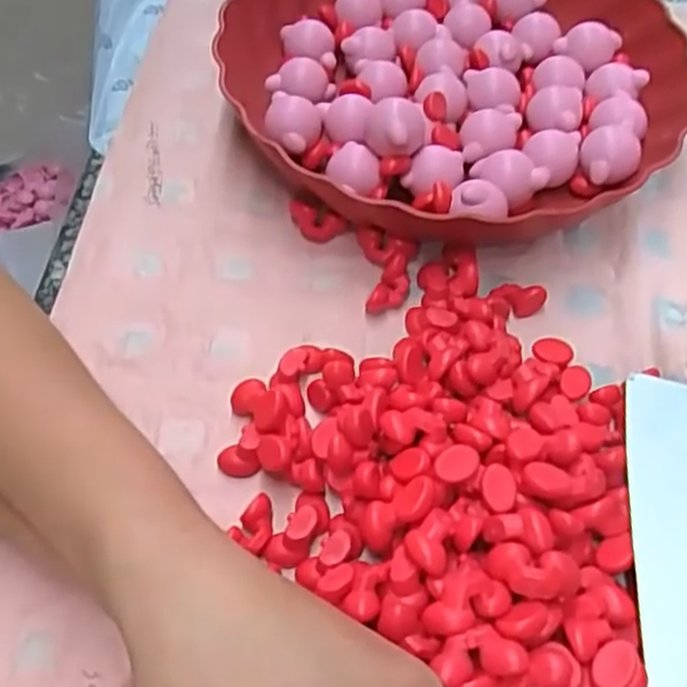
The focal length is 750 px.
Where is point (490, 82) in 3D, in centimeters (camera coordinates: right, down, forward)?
(8.0, -14.2, 40.5)

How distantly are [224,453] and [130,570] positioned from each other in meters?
0.11

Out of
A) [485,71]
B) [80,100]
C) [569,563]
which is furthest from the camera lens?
[80,100]

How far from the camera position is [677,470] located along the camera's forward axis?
0.29 metres

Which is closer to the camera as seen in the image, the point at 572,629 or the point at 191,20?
the point at 572,629

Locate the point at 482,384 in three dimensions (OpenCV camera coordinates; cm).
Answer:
(5.9, 1.7, 31.8)

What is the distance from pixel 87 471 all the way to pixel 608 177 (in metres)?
0.28

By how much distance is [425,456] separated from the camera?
0.28 meters

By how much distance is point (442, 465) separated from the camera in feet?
0.91

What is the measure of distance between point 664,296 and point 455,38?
0.614 ft

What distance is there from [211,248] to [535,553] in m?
0.21

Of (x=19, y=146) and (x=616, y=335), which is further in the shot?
(x=19, y=146)

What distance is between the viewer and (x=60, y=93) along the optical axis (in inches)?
43.99

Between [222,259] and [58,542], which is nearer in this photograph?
[58,542]

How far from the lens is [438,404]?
297mm

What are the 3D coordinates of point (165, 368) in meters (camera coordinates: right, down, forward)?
(-0.079, 0.011, 0.334)

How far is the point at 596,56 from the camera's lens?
0.42m

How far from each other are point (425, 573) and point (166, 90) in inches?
12.05

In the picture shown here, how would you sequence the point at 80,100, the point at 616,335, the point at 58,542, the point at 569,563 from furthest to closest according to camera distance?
the point at 80,100 > the point at 616,335 > the point at 569,563 > the point at 58,542

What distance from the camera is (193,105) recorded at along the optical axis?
0.41 meters

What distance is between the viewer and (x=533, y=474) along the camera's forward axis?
0.895 feet

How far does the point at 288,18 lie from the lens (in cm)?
42.0

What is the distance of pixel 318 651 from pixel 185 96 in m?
0.32
